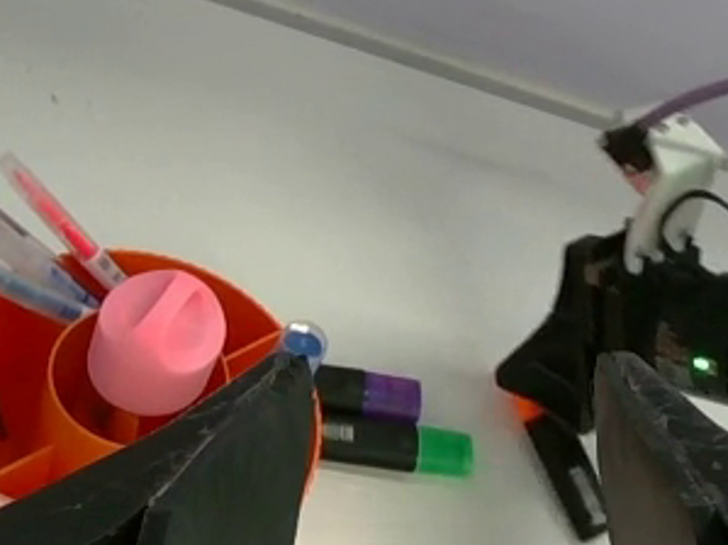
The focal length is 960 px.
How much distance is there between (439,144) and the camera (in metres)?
0.675

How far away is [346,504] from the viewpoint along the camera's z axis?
47.9 cm

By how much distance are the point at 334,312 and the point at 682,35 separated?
0.395 meters

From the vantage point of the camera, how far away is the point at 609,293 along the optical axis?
0.440 m

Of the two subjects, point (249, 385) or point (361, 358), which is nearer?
point (249, 385)

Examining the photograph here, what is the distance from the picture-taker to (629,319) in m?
0.436

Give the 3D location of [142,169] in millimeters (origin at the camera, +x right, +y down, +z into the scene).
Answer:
(-126, -60, 569)

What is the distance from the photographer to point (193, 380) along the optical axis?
0.331 meters

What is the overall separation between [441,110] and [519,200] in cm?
9.3

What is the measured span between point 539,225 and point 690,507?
0.585 meters

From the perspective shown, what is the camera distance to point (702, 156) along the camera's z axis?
1.407 ft

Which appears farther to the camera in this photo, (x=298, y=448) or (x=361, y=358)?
(x=361, y=358)

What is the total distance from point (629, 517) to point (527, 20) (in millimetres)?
677

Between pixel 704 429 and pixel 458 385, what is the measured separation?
1.469 ft

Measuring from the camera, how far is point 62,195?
53.8 centimetres

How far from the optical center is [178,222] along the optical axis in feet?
1.814

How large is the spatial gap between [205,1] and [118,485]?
2.089ft

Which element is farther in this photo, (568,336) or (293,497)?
(568,336)

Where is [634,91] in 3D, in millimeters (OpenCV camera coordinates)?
(229, -154, 785)

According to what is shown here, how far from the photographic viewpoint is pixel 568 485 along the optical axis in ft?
1.675

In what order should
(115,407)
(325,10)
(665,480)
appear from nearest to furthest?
(665,480), (115,407), (325,10)

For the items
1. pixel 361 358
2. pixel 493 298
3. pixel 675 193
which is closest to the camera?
pixel 675 193

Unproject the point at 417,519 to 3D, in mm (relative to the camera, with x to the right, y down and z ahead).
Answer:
(28, 125, 486)
